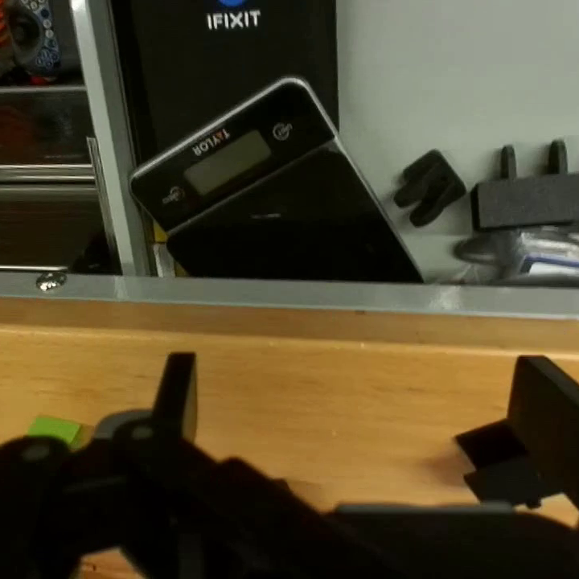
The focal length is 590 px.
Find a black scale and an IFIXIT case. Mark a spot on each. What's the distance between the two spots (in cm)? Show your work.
Black scale: pixel (281, 193), depth ≈ 41.3 cm
IFIXIT case: pixel (225, 63), depth ≈ 38.4 cm
Gap across the image ≈ 8.8 cm
Depth gap = 41.3 - 38.4 = 2.9 cm
Total distance = √(gap across the image² + depth gap²) = √(8.8² + 2.9²) = 9.3 cm
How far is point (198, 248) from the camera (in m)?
0.445
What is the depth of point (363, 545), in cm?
7.7
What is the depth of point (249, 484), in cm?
9.2
